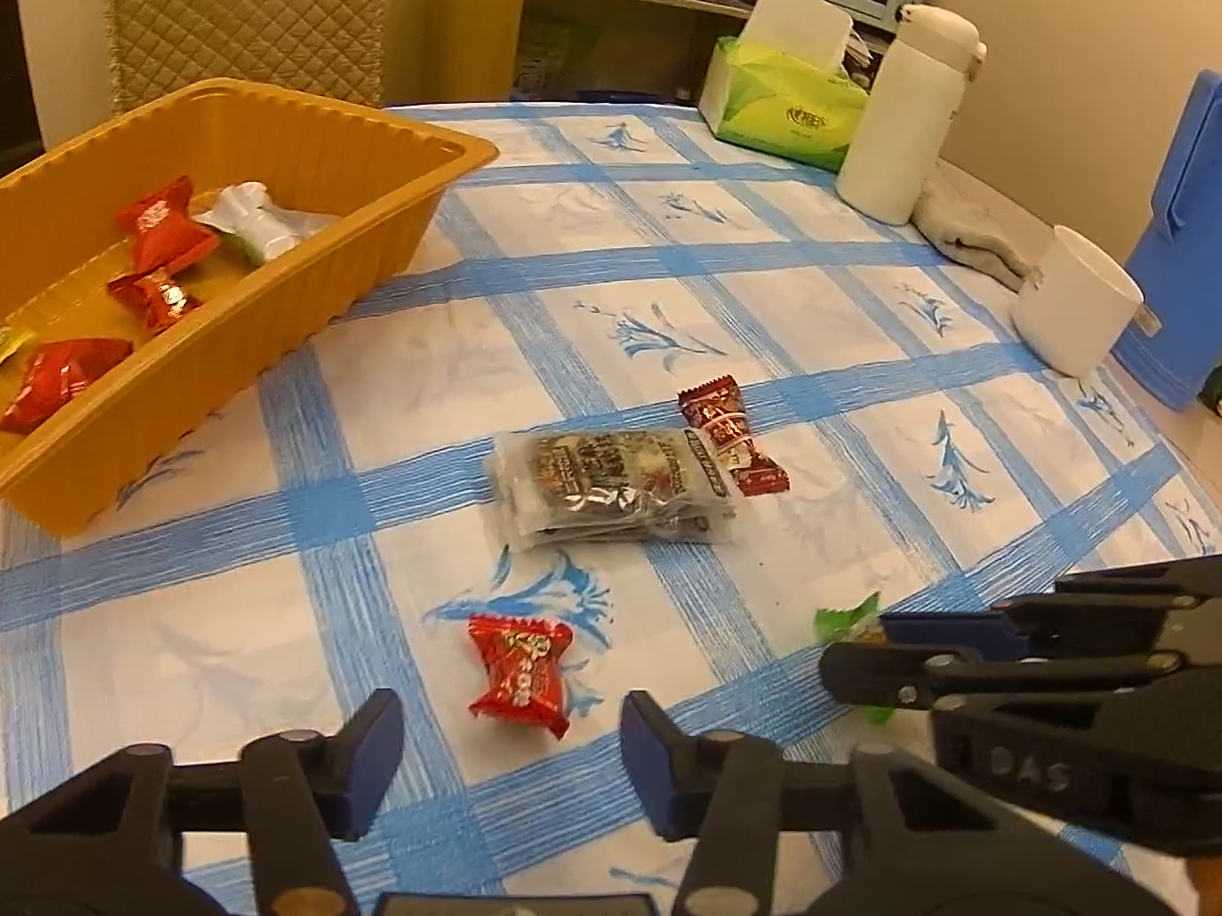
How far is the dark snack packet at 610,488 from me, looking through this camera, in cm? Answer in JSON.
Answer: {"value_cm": 23}
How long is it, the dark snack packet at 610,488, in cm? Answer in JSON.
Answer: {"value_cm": 8}
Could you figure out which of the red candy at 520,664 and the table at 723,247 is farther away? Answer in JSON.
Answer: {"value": "table"}
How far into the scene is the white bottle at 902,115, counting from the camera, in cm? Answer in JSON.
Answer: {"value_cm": 40}
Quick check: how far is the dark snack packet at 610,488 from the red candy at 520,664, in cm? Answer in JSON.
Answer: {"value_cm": 7}
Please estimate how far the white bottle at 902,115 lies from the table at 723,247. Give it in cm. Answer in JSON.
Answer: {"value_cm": 21}
